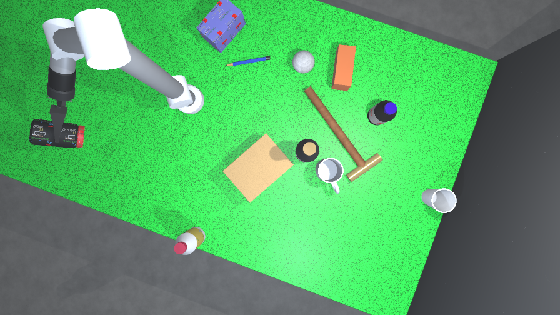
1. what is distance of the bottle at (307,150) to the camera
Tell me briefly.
I'd estimate 723 mm.
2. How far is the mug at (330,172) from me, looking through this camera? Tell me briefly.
946 mm.
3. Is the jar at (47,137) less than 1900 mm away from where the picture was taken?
yes
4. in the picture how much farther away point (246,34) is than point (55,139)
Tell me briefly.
150 mm more distance.
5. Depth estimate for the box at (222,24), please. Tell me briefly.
Somewhere near 889 mm.
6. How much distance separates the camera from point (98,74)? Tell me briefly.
Close to 982 mm.
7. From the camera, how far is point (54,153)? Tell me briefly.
Roughly 983 mm.
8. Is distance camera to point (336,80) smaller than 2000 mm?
yes
